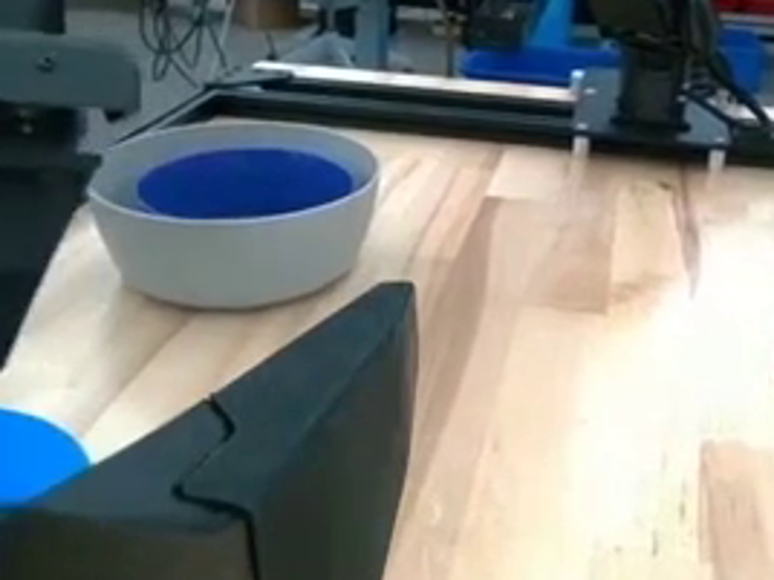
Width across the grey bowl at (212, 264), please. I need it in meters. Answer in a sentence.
The physical width of the grey bowl at (212, 264) comes out to 0.138 meters.

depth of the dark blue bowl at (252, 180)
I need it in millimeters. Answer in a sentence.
The distance between the lens and the dark blue bowl at (252, 180) is 562 millimeters.

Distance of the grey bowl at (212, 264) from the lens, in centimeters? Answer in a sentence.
From where the picture was taken, the grey bowl at (212, 264) is about 46.6 centimeters away.

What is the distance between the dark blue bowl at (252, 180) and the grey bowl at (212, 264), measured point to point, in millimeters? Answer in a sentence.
In the real scene, the dark blue bowl at (252, 180) and the grey bowl at (212, 264) are separated by 104 millimeters, point to point.

